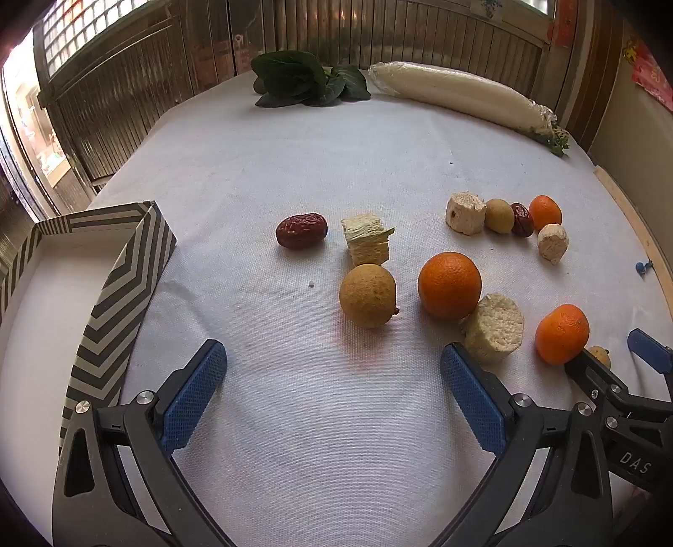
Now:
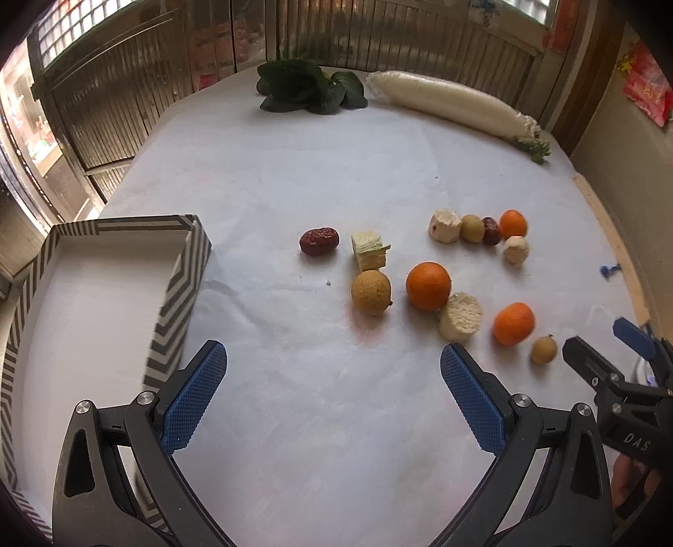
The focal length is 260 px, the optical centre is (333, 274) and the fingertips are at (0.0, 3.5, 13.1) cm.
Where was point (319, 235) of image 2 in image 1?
[299, 222]
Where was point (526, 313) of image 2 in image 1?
[579, 317]
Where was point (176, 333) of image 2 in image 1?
[117, 341]
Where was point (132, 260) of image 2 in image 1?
[98, 258]
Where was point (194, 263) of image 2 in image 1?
[148, 258]
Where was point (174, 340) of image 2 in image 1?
[114, 349]
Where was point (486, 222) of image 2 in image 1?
[515, 208]
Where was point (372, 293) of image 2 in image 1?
[366, 295]
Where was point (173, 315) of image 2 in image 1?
[112, 318]
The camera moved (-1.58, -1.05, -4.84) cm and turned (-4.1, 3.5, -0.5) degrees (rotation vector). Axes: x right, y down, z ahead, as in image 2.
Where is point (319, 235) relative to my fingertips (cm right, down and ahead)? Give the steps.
Match in image 1: (299, 222)
Lens distortion: small
With the camera's turn undone = (299, 222) rotated by (4.1, -3.5, 0.5) degrees = (283, 201)
Parallax in x = 283 - 319 = -36 px
Pixels from centre = 283 - 333 = -50 px
Depth = (focal length · move right - pixels from centre · move ahead) / parallax = (260 · (-1.58) - (-50) · (-4.84)) / (-36) = (-410.8 - 242) / (-36) = -652.8 / (-36) = 18.1 cm
Right of the camera = (x - centre x) · depth / focal length = (319 - 333) · 18.1 / 260 = -1.0 cm
Down from the camera = (y - centre y) · depth / focal length = (235 - 274) · 18.1 / 260 = -2.7 cm
Offset = (right, down, depth) - fingertips = (-1.0, -2.7, 18.1) - (0.0, 3.5, 13.1) = (-1.0, -6.2, 5.0) cm
Between the fingers? no
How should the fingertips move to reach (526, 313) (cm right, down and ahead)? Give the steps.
Match in image 1: (579, 317)
Lens distortion: too large to triangulate
Estimated depth ≈ 14.2 cm
Right of the camera ≈ 13.4 cm
Down from the camera ≈ 2.7 cm
Offset = (right, down, depth) - fingertips = (13.4, 2.7, 14.2) - (0.0, 3.5, 13.1) = (13.4, -0.8, 1.1) cm
Between the fingers? no
